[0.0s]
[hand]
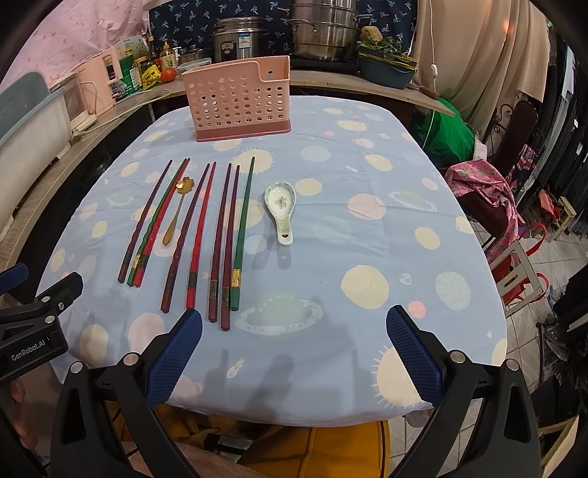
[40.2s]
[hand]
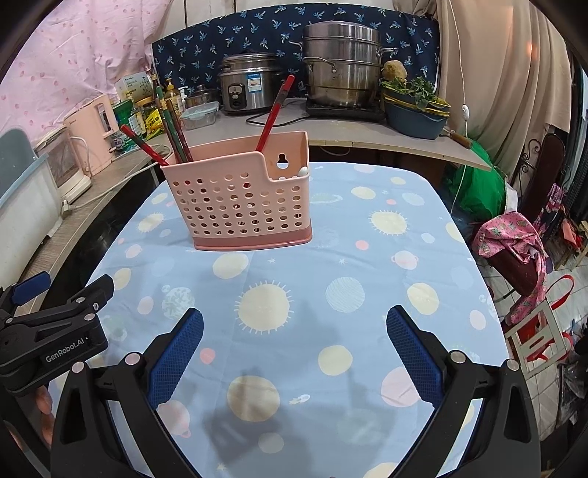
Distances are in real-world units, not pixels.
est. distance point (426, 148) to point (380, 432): 674mm
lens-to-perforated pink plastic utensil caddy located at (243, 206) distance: 277mm
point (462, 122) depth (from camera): 720mm
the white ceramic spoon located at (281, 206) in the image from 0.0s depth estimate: 267mm
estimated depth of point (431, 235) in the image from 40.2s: 328mm
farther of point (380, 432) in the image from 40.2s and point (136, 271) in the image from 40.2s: Point (136, 271) in the image from 40.2s
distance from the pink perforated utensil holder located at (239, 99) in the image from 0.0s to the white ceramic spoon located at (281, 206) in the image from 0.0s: 226mm
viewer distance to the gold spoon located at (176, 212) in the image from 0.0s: 268mm
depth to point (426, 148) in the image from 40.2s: 541mm
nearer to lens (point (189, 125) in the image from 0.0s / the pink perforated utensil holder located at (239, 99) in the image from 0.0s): The pink perforated utensil holder located at (239, 99) in the image from 0.0s
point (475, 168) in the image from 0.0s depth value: 742mm
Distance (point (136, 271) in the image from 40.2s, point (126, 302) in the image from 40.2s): 60mm
